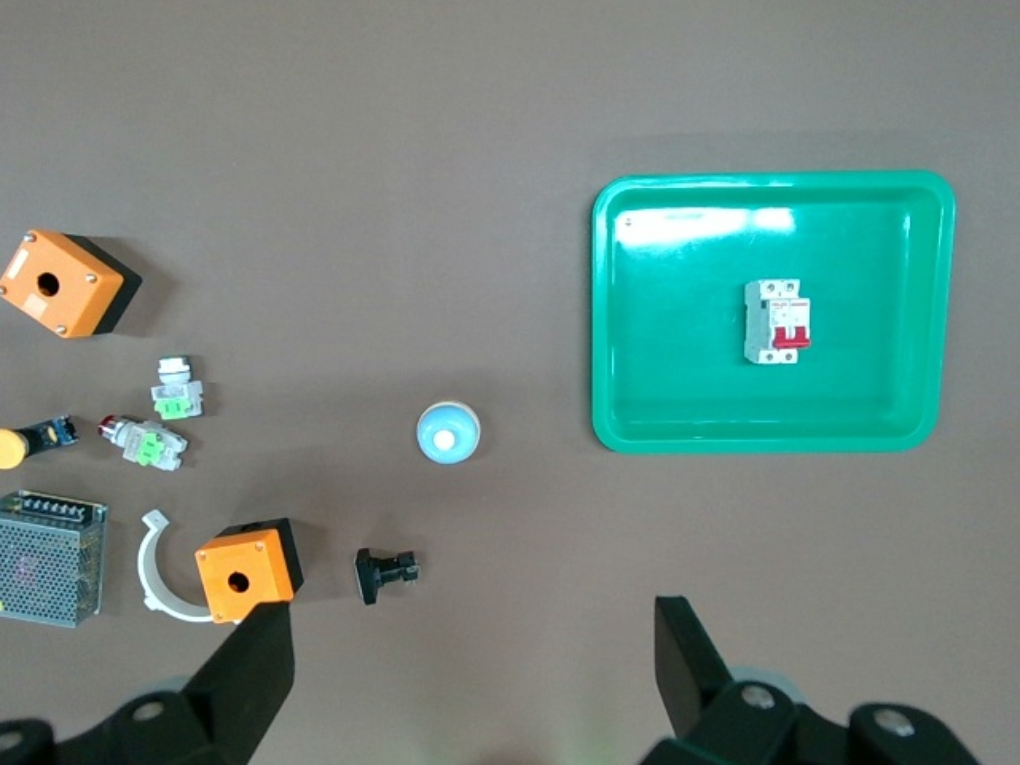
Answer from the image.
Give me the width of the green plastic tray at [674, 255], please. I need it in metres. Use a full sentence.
From the image, the width of the green plastic tray at [674, 255] is estimated at 0.332 m.
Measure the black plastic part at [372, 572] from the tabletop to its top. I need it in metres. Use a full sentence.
In this pose, the height of the black plastic part at [372, 572] is 0.038 m.
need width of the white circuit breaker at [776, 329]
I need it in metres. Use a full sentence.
The breadth of the white circuit breaker at [776, 329] is about 0.057 m.
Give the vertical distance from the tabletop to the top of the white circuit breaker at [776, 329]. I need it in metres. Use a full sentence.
Measured up from the tabletop, the highest point of the white circuit breaker at [776, 329] is at 0.071 m.
